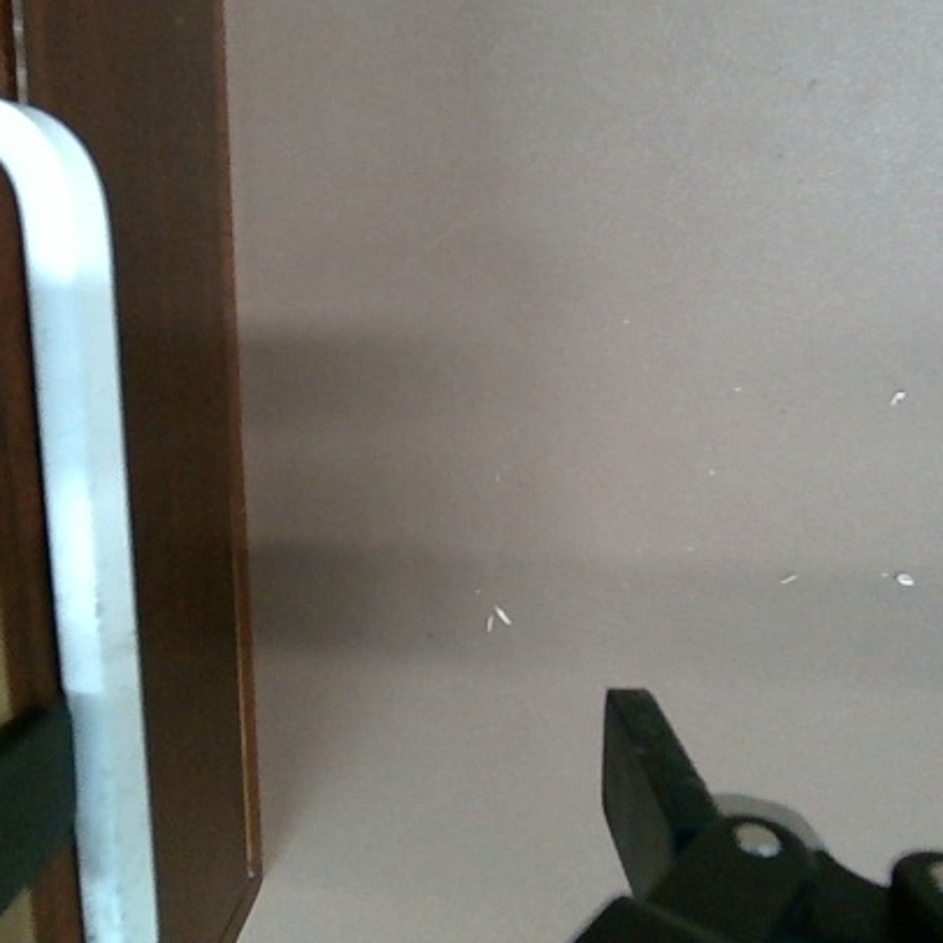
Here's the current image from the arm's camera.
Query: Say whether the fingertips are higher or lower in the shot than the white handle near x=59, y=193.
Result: lower
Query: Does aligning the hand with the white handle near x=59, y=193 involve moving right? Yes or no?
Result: no
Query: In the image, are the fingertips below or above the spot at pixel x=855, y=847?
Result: above
